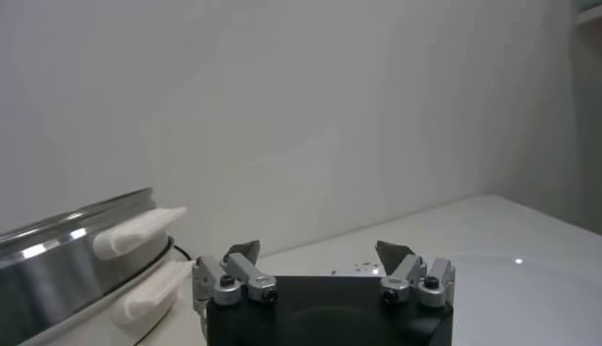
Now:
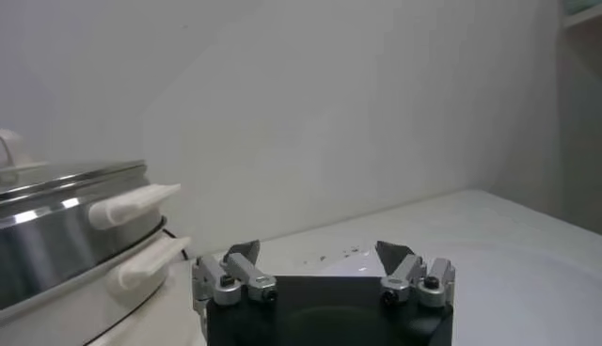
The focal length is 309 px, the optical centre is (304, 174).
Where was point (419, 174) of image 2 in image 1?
[429, 181]
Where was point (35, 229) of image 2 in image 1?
[42, 264]
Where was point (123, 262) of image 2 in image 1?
[130, 291]
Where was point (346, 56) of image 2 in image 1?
[351, 66]
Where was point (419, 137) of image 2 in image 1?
[428, 144]
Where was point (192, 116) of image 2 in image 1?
[199, 131]
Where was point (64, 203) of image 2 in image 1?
[72, 234]
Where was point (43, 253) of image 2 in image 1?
[51, 287]
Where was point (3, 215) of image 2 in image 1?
[12, 252]
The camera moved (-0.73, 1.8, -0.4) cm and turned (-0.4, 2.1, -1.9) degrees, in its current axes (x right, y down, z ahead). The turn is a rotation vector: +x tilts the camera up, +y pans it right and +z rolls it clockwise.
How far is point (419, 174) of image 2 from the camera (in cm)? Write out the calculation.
Match in image 1: (429, 181)
Lens distortion: small
Corrected for the turn = (429, 181) rotated by (0.4, -2.1, 1.9) degrees = (416, 183)
Parallax in y = 183 − 174 = 9 px, too small to triangulate
Depth ≈ 63.3 cm
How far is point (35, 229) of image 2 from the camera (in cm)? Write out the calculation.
Match in image 1: (42, 264)
Lens distortion: small
Corrected for the turn = (42, 264) rotated by (0.4, -2.1, 1.9) degrees = (20, 255)
Parallax in y = 255 − 229 = 26 px
Pixels from centre = 255 − 174 = 81 px
Depth = (focal length × move down − pixels from centre × move ahead) / parallax = (309 × 1.8 − 81 × (-0.4)) / 26 = (556.2 − (-32.4)) / 26 = 588.6 / 26 = 22.6 cm
